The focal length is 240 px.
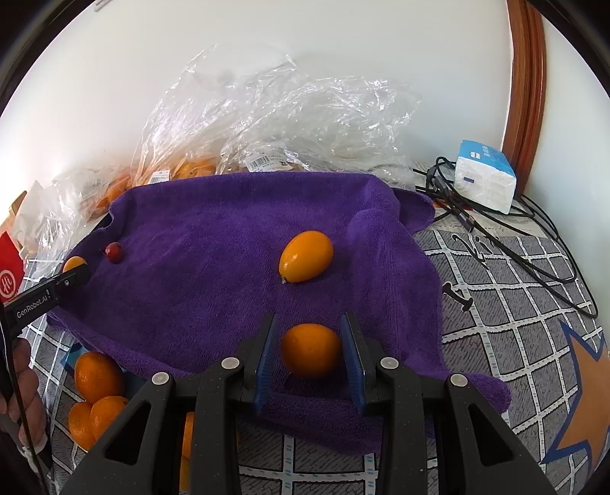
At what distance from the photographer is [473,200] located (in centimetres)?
25.0

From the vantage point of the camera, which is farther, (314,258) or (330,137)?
(330,137)

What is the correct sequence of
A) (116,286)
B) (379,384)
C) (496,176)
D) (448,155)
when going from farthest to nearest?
(448,155), (496,176), (116,286), (379,384)

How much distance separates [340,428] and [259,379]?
0.044 m

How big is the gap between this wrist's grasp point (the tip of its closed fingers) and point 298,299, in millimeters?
32

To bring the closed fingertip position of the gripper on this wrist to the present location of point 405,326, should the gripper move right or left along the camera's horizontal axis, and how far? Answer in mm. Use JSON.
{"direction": "right", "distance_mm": 47}

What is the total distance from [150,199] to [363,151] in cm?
29.2

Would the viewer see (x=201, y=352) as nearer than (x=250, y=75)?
Yes

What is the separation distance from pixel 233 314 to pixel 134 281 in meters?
0.118

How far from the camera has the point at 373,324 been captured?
0.126 meters

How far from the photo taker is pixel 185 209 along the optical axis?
0.823 ft

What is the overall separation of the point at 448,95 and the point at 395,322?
1.329 feet

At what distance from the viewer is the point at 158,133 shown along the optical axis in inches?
11.49

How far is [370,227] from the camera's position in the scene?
0.169m

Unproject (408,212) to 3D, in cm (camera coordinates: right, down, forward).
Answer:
(9.6, -4.6, 21.3)

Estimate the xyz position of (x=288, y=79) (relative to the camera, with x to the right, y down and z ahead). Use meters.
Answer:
(-0.030, -0.261, 0.266)

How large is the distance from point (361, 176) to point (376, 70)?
8.94 inches

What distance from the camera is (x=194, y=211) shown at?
248 mm

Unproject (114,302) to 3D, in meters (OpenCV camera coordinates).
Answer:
(-0.181, 0.040, 0.159)

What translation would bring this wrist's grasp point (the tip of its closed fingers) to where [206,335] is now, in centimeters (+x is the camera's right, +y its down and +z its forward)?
(-7.0, 1.5, 1.2)

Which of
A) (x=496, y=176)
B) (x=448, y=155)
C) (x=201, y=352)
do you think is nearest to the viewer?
(x=201, y=352)

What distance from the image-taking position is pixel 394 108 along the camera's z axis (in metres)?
0.249

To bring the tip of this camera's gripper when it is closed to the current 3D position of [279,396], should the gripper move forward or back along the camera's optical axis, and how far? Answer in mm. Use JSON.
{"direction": "back", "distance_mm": 41}

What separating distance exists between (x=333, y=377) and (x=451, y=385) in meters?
0.072

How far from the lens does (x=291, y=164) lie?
25.8cm

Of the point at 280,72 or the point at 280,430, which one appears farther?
the point at 280,72

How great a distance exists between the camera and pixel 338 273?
0.173 m
